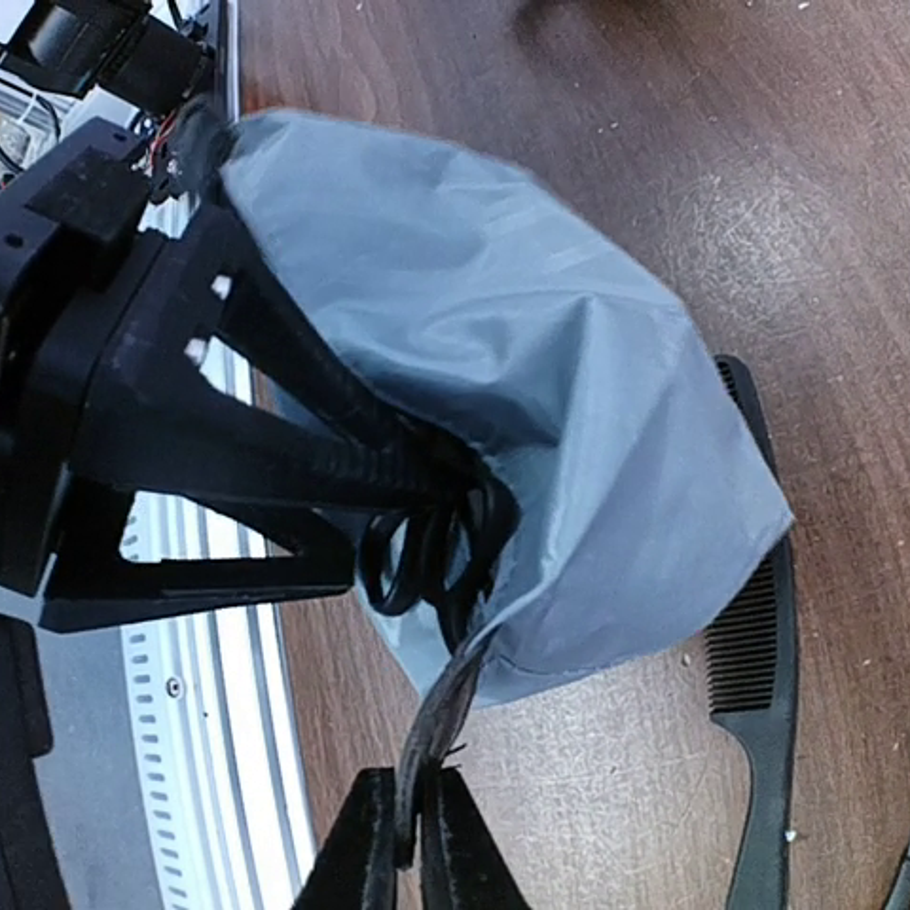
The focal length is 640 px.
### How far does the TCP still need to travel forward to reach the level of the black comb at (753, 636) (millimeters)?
about 62mm

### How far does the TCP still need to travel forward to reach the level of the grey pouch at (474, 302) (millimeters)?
about 60mm

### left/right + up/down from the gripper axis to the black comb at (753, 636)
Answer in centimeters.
right: 9.9cm and down: 2.5cm

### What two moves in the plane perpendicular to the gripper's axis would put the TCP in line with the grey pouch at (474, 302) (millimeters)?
right: 13mm and up: 64mm

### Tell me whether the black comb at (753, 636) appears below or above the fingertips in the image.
above

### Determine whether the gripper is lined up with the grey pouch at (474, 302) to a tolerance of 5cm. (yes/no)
no

